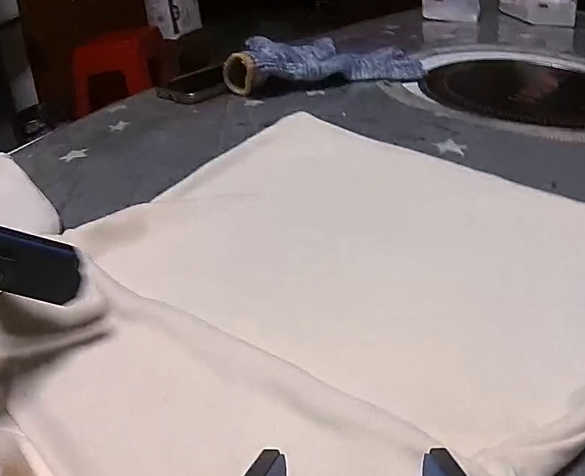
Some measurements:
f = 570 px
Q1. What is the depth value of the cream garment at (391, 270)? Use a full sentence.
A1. The z-distance from the camera to the cream garment at (391, 270) is 10in.

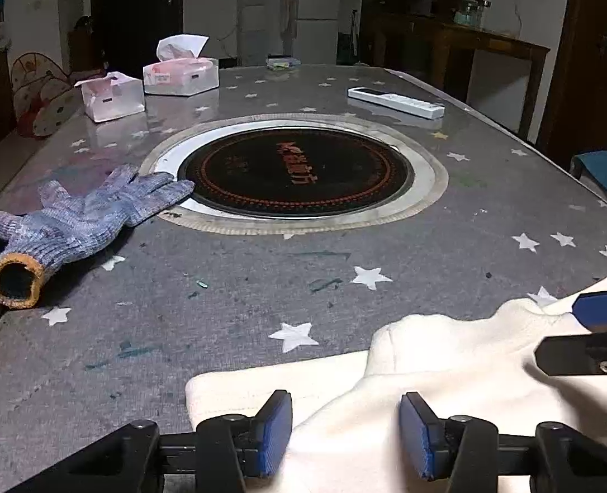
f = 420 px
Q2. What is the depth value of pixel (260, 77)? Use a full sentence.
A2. The z-distance from the camera to pixel (260, 77) is 30in.

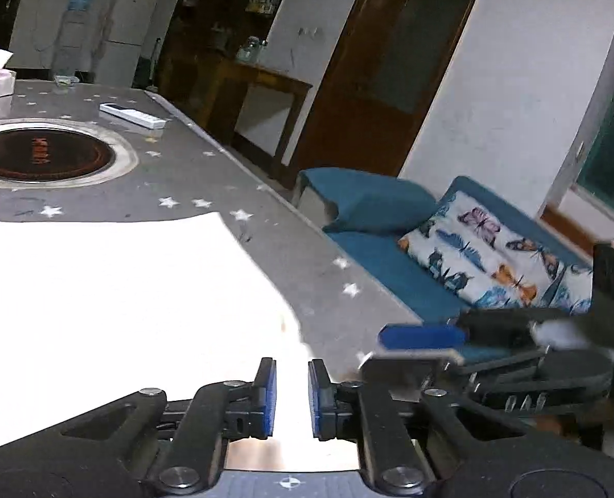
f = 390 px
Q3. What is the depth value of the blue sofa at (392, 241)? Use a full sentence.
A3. The z-distance from the camera to the blue sofa at (392, 241) is 60in.

